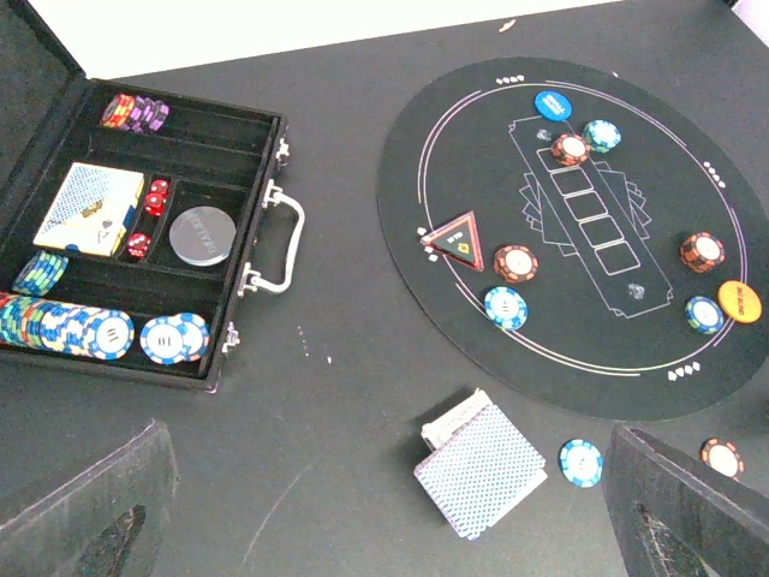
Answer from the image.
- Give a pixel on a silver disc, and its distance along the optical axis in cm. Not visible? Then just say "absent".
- (204,232), 44.5 centimetres
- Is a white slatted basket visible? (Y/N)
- N
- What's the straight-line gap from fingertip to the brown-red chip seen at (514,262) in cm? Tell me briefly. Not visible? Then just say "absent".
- Straight-line range from the fingertips to the brown-red chip seen at (514,262): 41.2 centimetres.
